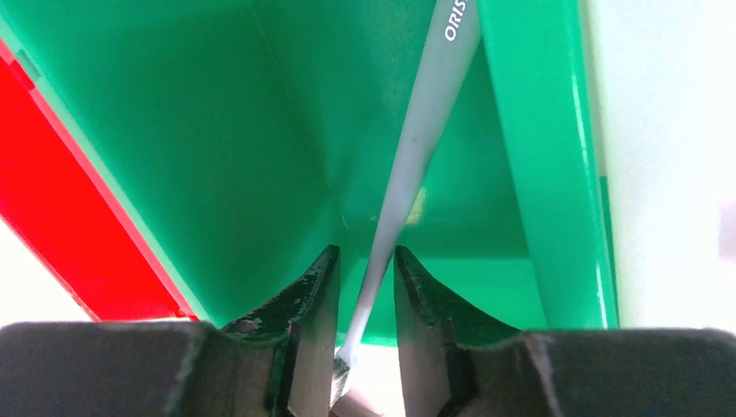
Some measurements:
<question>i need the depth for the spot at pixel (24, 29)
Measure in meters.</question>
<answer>0.089 m</answer>
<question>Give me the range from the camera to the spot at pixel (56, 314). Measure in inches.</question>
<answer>14.0 in</answer>
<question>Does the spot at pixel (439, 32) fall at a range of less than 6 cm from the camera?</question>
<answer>no</answer>
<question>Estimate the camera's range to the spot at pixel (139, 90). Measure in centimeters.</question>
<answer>10.9 cm</answer>
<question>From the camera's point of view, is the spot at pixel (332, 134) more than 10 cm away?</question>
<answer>yes</answer>
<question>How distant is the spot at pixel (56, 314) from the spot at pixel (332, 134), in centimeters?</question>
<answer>37.2 cm</answer>
